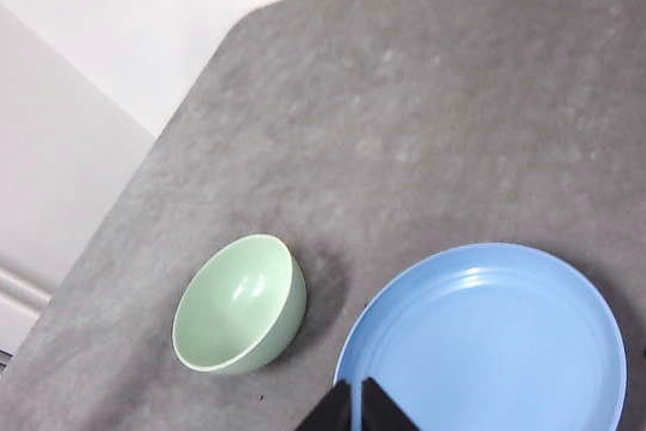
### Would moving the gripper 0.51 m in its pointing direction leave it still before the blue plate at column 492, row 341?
no

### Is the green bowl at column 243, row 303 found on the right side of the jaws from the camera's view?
no

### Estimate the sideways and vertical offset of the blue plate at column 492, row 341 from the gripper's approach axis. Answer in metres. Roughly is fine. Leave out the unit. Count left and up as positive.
(-0.10, -0.11)

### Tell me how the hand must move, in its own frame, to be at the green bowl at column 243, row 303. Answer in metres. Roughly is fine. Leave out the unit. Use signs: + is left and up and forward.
(0.11, -0.16, 0.40)

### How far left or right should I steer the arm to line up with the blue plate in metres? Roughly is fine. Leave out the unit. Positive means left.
-0.10

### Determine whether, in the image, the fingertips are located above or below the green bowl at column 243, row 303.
below

